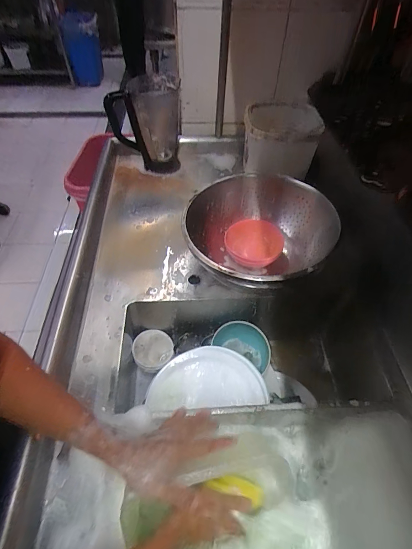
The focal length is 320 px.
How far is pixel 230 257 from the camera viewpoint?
2.549 feet

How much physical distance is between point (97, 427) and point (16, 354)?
14.4 centimetres

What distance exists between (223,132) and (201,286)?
2.007 feet

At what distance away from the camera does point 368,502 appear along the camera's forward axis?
508 millimetres

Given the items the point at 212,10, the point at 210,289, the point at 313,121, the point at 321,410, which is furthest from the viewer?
the point at 313,121

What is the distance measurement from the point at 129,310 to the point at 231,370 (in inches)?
10.85

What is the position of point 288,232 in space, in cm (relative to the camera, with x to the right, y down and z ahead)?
(20.6, -10.5, 79.4)

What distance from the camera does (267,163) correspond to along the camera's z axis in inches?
37.33

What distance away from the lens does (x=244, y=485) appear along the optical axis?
0.511 meters

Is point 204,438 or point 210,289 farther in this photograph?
point 210,289

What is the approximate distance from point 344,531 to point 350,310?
400mm

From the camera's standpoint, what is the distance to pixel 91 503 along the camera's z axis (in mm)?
470

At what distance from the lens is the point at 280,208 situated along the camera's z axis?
79.7 cm

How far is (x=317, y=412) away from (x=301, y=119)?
2.801 ft

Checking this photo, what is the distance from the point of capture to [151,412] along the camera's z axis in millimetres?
558

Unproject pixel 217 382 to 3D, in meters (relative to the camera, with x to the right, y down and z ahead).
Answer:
(0.026, 0.245, 0.722)

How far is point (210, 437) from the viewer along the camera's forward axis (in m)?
0.482

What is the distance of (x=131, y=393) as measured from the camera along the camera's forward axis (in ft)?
2.507

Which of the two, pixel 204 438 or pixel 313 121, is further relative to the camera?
pixel 313 121

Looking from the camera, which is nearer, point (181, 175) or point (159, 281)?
point (159, 281)

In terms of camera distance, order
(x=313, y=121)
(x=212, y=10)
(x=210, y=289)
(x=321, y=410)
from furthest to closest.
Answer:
1. (x=313, y=121)
2. (x=212, y=10)
3. (x=210, y=289)
4. (x=321, y=410)

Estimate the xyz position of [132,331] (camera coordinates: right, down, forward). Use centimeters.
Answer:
(-18.6, 14.4, 80.3)

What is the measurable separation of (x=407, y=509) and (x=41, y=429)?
1.812 feet
